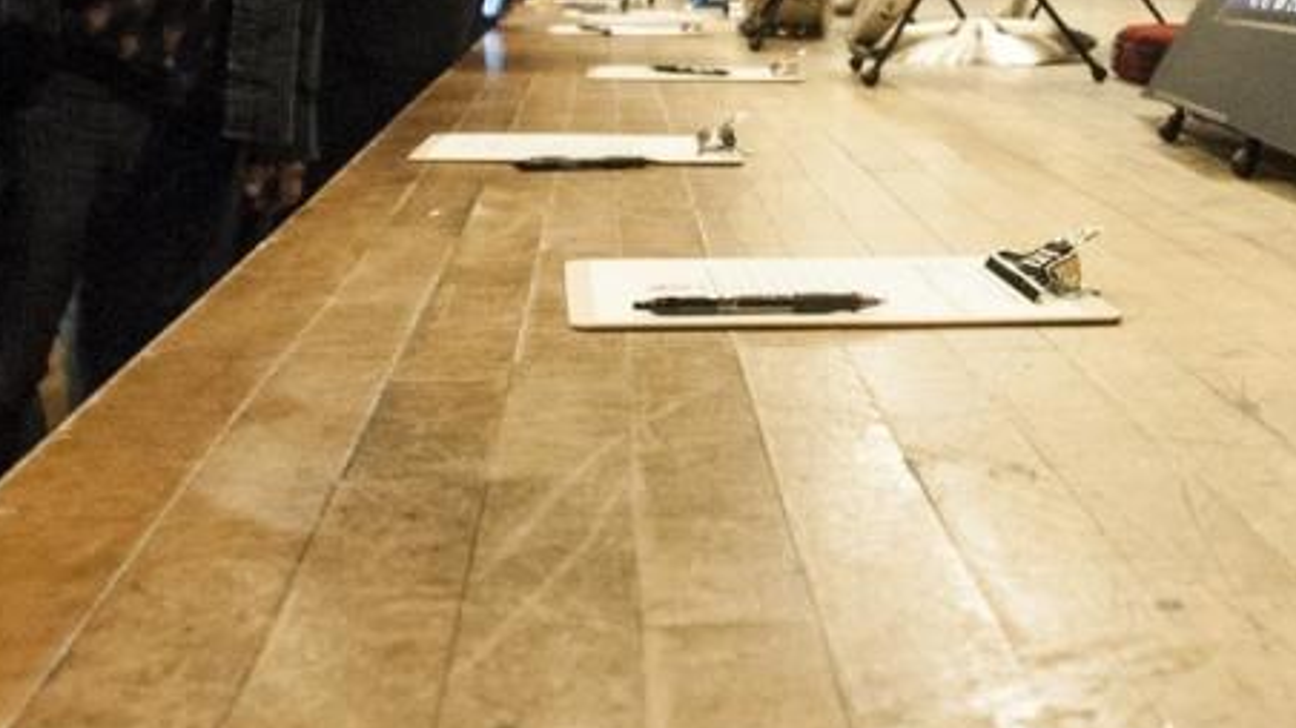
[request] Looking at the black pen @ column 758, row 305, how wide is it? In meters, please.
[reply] 0.01m
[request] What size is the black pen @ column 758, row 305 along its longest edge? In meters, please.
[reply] 0.15m
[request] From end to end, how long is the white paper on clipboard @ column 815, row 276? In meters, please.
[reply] 0.35m
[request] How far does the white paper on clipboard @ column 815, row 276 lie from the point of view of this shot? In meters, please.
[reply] 1.65m
